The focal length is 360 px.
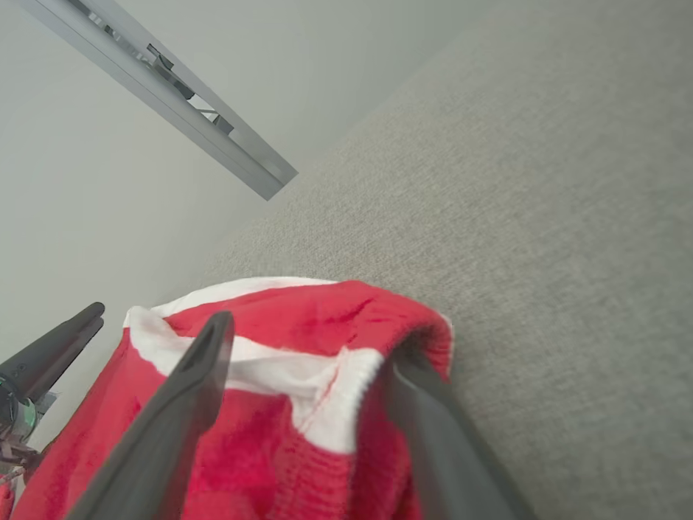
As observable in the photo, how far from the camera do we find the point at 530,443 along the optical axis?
0.278 ft

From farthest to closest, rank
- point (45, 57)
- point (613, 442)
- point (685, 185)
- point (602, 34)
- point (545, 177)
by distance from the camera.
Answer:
point (45, 57) → point (602, 34) → point (545, 177) → point (685, 185) → point (613, 442)

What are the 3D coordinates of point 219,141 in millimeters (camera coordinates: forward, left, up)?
(540, 191, 178)

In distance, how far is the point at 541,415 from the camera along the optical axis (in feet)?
0.28

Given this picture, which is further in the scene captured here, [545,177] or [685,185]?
[545,177]

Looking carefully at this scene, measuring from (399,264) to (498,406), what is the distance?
0.212ft

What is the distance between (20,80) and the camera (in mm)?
437

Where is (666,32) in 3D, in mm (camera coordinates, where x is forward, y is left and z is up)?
(132, -105, 75)

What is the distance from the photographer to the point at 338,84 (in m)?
0.51

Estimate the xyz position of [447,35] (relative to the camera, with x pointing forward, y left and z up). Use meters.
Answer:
(0.486, -0.123, 0.276)

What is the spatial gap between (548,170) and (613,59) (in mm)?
51

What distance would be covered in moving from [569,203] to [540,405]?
6.1 cm

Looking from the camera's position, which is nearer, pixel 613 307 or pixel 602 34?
pixel 613 307

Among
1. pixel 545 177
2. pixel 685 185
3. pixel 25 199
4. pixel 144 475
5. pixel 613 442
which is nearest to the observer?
pixel 144 475

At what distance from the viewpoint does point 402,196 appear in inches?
6.70

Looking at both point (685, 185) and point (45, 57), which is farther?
point (45, 57)

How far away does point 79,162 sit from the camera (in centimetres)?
52.0

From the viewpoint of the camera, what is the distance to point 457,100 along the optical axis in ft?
0.63

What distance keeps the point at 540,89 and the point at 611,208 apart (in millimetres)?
71

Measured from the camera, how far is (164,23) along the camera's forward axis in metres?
0.43

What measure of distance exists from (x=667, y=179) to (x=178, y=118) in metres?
0.55

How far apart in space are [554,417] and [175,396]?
0.275ft

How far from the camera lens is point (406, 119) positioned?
21.6 centimetres
